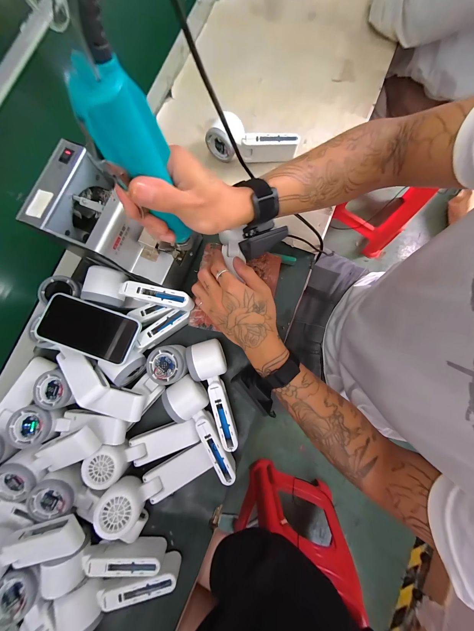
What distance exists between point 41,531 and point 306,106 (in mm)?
838

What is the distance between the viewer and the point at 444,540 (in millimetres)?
214

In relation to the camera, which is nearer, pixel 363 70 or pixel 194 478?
pixel 194 478

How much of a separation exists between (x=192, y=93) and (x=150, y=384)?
1.876 feet

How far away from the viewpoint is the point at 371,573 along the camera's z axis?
0.96 m

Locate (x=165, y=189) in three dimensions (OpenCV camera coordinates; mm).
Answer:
(-60, -107, 188)

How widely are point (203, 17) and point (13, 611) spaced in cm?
110.4

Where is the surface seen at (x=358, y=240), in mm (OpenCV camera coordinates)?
(625, -386, 1147)

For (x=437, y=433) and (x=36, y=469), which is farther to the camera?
(x=36, y=469)

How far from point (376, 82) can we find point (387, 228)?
67.2cm

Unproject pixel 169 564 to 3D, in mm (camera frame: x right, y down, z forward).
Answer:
(-98, 363, 324)

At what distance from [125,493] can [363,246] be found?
1.32 meters

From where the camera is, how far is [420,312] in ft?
0.89

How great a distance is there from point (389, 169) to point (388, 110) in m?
0.54

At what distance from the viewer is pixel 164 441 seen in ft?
1.18

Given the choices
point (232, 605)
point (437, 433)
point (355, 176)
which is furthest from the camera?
point (232, 605)

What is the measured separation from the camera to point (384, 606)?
895mm

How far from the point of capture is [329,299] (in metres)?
0.54

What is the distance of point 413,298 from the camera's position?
0.950ft

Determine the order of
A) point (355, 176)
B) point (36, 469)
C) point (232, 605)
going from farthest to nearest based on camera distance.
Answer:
point (232, 605) > point (36, 469) > point (355, 176)

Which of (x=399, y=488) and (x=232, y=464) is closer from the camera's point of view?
(x=399, y=488)

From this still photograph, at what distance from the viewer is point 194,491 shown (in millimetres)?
342

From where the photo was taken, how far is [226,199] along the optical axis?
0.24 meters
